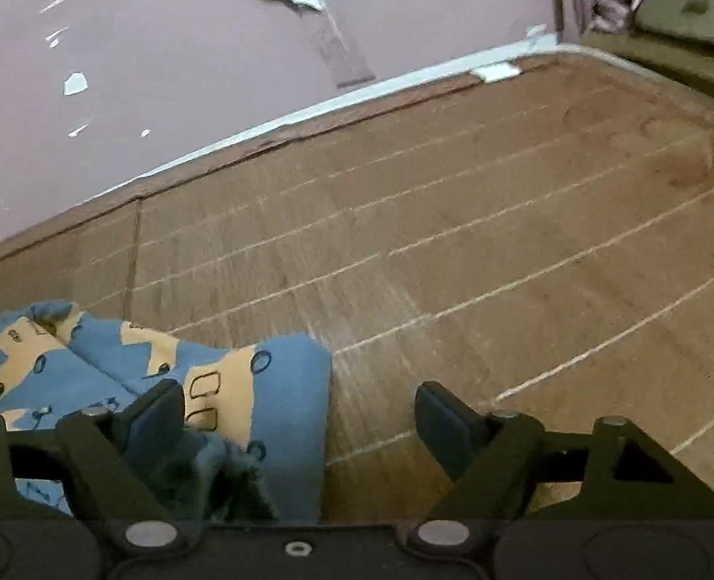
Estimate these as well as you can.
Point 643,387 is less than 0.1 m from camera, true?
No
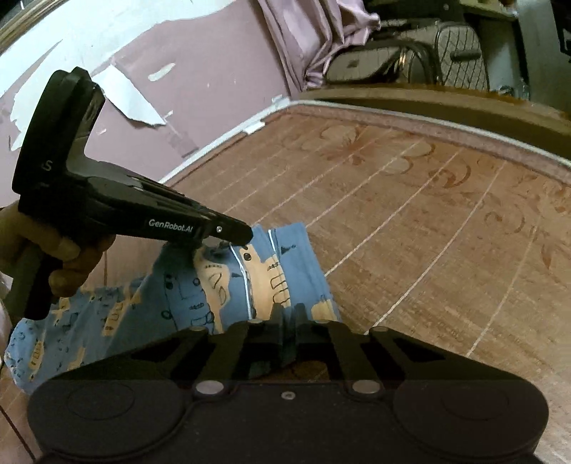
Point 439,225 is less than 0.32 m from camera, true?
Yes
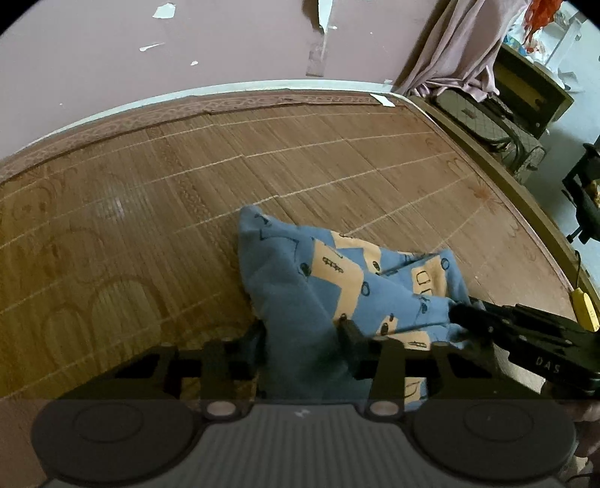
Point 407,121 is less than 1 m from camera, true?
Yes
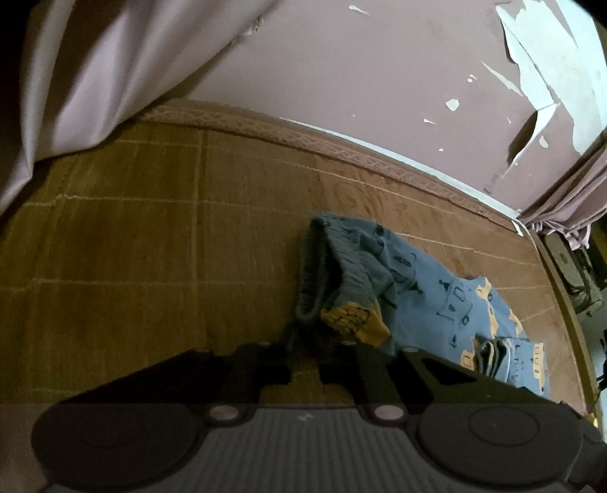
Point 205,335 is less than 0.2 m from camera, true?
Yes
